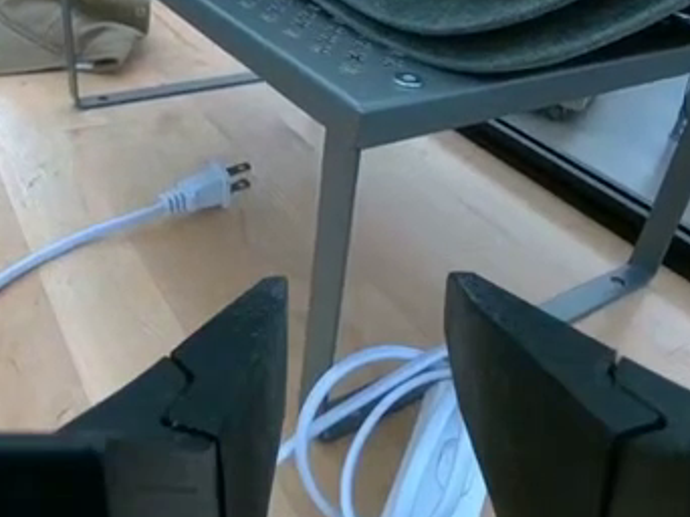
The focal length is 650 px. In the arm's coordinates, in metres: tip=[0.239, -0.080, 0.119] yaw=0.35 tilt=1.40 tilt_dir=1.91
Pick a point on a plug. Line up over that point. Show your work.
Plug: pixel (218, 184)
Going straight down, the gripper lands: below the picture
Gap right in the picture ≈ -0.050 m
Gap up in the picture ≈ 0.227 m
Picture right, in the arm's axes = (cos(yaw), sin(yaw)) = (cos(0.35), sin(0.35)) = (0.939, 0.343)
Picture up, in the arm's axes = (-sin(yaw), cos(yaw)) = (-0.343, 0.939)
Move = gap right × picture right + gap up × picture up = -0.050 × (0.939, 0.343) + 0.227 × (-0.343, 0.939) = (-0.125, 0.196) m
Target = tip + move = (0.239, -0.080) + (-0.125, 0.196) = (0.114, 0.116) m
Length of the move = √((-0.125)² + 0.196²) = 0.232 m
Lined up already (within 0.02 m)? 0.232 ≥ 0.02, so no
